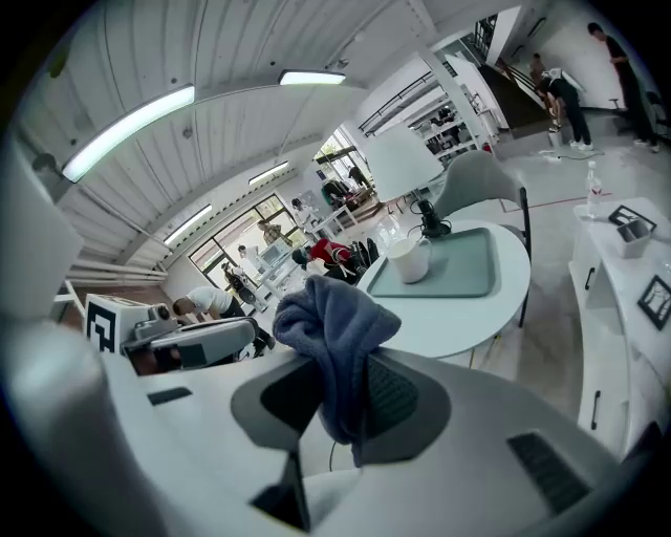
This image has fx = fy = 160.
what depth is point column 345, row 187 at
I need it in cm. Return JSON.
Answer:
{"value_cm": 452.3}
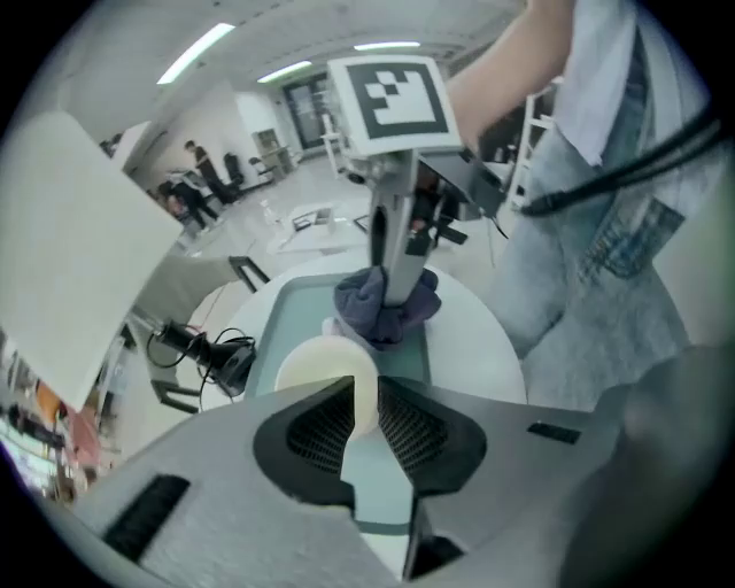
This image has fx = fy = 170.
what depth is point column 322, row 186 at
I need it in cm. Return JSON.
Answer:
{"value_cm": 262.2}
